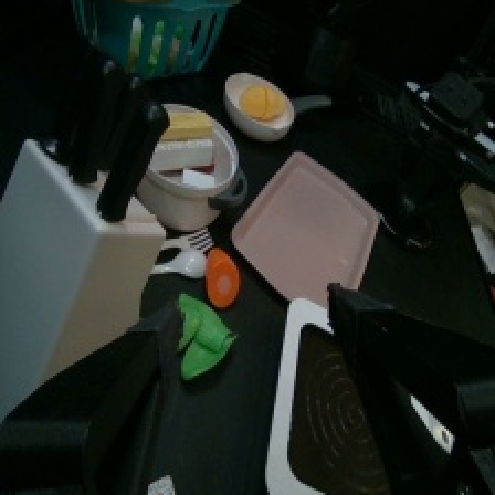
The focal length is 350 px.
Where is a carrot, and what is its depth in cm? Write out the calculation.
Pixel: (222, 279)
Opposite edges: (204, 278), (239, 278)
Apparent size = 239 - 204 = 35 px
Physical size ≈ 3.9 cm
Depth = focal length × physical size / apparent size = 350 × 3.9 / 35 = 39.0 cm
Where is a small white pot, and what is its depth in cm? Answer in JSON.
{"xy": [177, 206], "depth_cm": 39.7}
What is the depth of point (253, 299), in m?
0.40
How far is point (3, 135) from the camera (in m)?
0.42
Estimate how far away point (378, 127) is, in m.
0.74
